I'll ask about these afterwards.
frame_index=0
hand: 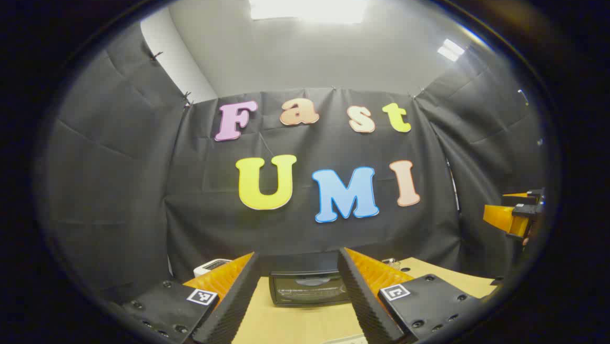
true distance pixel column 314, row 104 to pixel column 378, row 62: 147 cm.
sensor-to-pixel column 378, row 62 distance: 164 cm.
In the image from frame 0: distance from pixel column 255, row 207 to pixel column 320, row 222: 36 cm.
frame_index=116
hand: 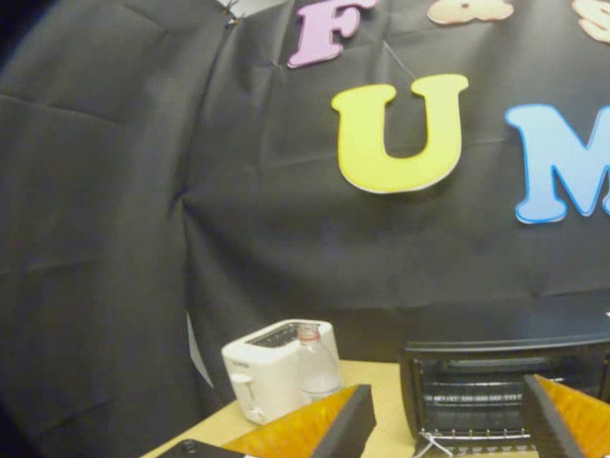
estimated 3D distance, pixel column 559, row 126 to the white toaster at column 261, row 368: 85 cm.
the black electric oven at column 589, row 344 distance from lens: 25 cm.
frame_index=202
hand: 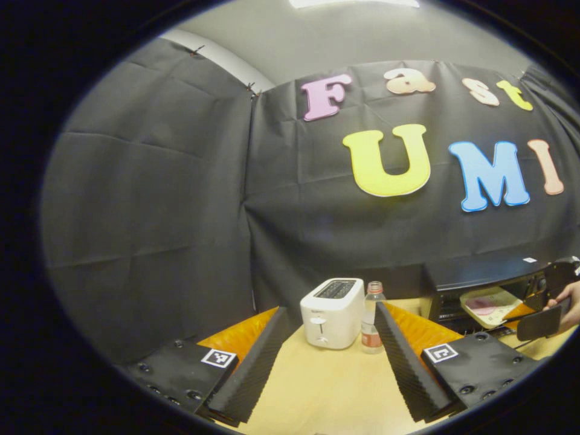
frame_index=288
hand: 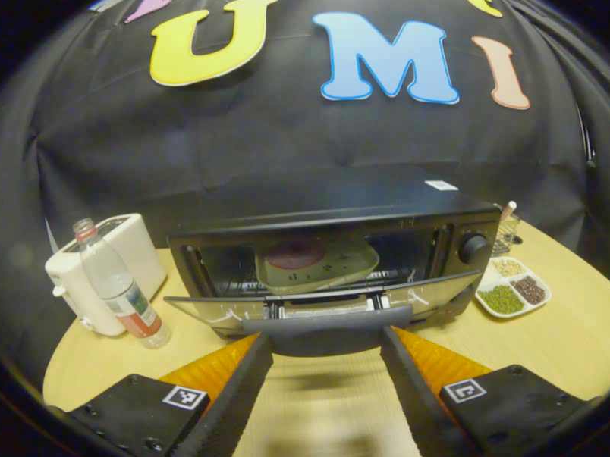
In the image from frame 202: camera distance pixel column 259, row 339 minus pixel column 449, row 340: 4 cm.
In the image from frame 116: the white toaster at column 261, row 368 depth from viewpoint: 50 cm.
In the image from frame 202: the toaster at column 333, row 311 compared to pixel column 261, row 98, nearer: The toaster at column 333, row 311.
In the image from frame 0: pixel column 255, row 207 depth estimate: 87 cm.
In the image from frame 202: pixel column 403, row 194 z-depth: 69 cm.
